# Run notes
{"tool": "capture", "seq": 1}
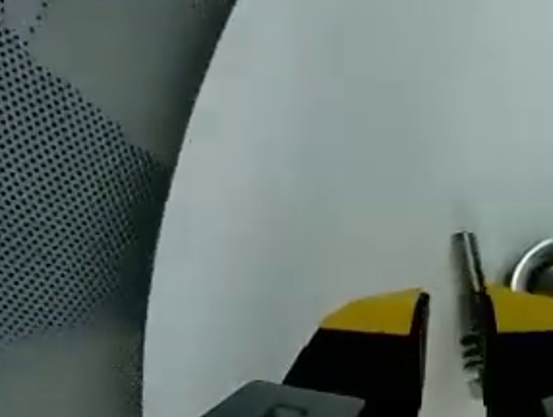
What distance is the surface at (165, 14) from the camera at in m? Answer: 0.19 m.
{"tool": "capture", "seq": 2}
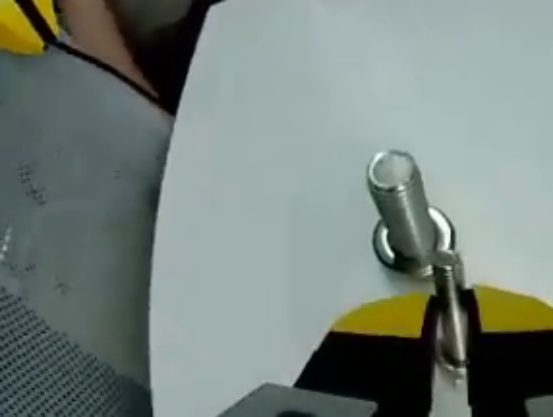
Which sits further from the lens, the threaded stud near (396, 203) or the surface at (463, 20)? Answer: The surface at (463, 20).
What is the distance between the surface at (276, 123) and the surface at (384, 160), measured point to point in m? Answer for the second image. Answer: 0.16 m.
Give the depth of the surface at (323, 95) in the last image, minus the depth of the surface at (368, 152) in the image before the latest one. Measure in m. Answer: 0.13 m.
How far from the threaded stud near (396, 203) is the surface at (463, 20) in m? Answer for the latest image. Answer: 0.23 m.
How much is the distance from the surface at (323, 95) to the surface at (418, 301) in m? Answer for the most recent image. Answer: 0.21 m.
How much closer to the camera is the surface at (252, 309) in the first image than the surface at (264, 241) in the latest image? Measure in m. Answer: 0.07 m.
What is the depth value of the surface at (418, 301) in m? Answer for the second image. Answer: 0.10 m.
